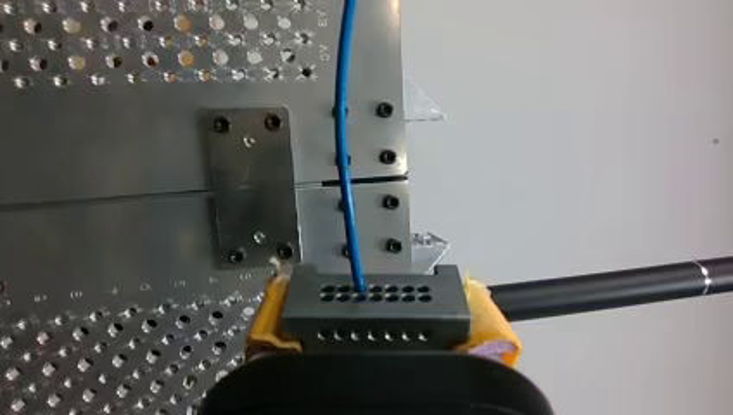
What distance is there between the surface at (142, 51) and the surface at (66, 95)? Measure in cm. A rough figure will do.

5cm

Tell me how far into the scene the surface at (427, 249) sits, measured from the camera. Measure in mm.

375mm

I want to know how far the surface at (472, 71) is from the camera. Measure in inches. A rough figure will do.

15in

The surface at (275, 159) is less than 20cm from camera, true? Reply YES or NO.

NO

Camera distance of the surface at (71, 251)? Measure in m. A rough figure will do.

0.31m

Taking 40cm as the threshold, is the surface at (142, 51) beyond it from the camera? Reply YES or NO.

NO

